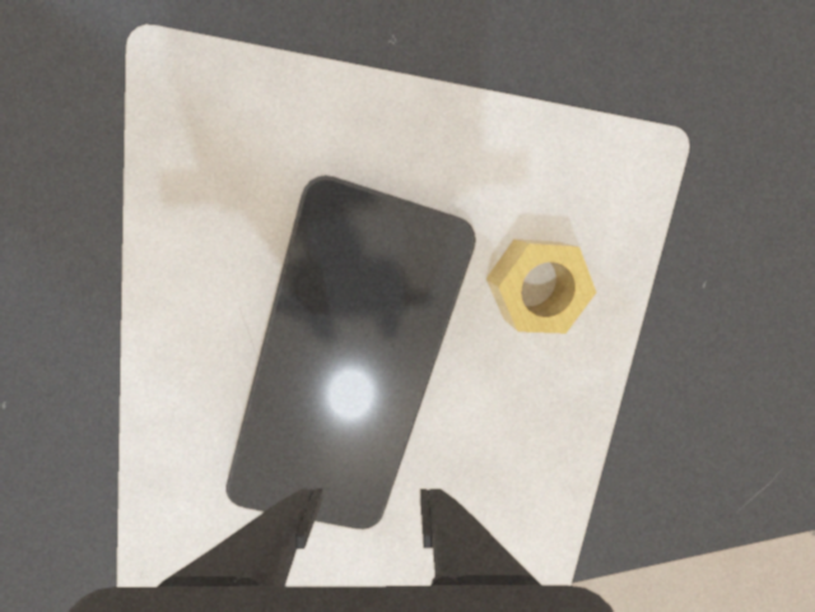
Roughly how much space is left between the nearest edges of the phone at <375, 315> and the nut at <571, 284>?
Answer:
approx. 1 cm
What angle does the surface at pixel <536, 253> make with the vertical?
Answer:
approx. 90°
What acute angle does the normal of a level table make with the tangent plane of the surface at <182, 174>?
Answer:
approx. 90°
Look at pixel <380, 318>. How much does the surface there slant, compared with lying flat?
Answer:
approx. 0°
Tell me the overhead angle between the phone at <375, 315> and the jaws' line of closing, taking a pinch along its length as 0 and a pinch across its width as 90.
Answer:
approx. 73°
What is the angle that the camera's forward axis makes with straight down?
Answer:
approx. 15°
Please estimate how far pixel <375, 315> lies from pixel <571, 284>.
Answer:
approx. 9 cm
